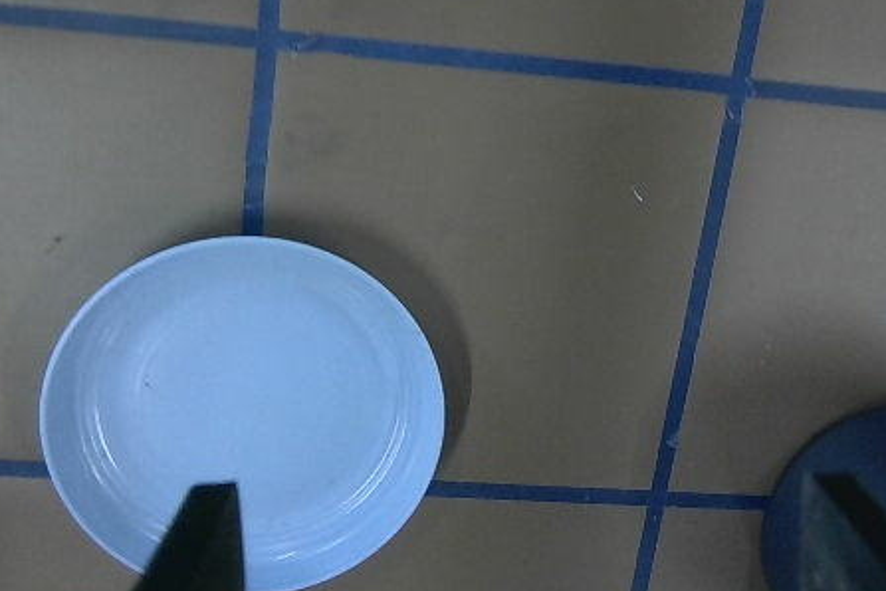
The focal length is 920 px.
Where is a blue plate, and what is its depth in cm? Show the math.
Pixel: (256, 363)
Endpoints: (48, 370), (438, 453)
Span in the image = √((438 − 48)² + (453 − 370)²) = 399 px
True span ≈ 20.0 cm
Distance = focal length × true span ÷ span in the image = 920 × 20.0 ÷ 399 = 46.1 cm
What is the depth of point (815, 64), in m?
0.475
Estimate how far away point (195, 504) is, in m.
0.138
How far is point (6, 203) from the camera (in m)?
0.453
